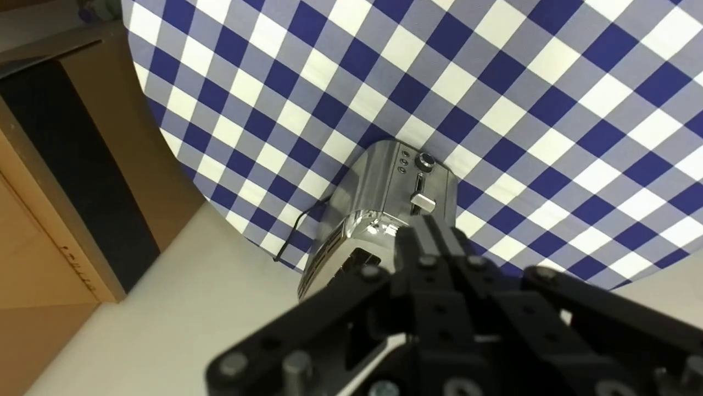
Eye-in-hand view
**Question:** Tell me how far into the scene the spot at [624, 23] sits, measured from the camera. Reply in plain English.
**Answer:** Depth: 18.0 in.

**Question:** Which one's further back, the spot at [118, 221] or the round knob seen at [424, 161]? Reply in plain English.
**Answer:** The farther one is the spot at [118, 221].

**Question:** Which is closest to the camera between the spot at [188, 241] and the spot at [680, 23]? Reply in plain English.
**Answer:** The spot at [680, 23] is closest.

